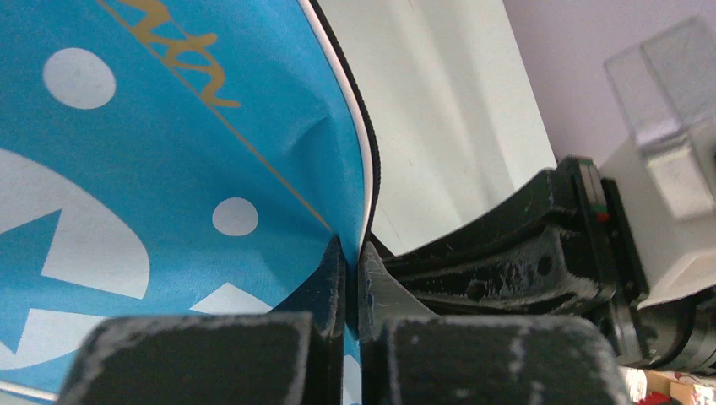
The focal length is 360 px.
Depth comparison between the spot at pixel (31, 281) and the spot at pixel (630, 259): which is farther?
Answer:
The spot at pixel (31, 281).
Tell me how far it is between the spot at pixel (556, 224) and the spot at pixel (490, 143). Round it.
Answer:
41cm.
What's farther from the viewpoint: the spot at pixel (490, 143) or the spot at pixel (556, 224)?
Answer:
The spot at pixel (490, 143).
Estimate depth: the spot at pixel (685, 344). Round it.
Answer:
14cm.
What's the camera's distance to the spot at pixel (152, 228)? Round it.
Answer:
21cm.
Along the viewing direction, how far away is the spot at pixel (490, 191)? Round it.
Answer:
51cm.
